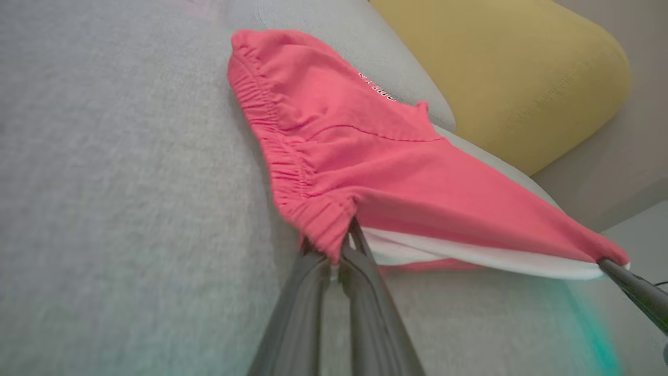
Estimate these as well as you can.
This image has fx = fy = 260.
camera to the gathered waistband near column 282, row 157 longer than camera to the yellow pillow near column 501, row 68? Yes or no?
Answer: no
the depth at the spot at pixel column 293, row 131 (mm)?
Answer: 158 mm
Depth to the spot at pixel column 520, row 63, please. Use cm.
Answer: 61.0 cm
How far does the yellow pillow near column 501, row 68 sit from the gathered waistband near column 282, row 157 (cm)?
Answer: 75.9 cm
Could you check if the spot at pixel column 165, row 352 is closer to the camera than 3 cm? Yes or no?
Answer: no
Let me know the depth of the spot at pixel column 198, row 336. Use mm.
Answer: 86 mm
